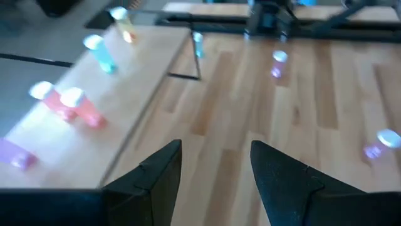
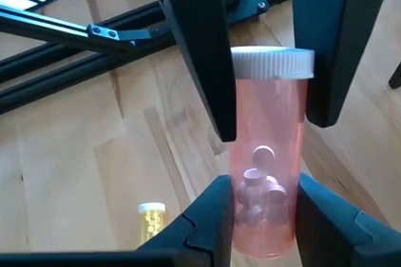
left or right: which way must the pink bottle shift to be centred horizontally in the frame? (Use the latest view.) left
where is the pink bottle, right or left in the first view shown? left
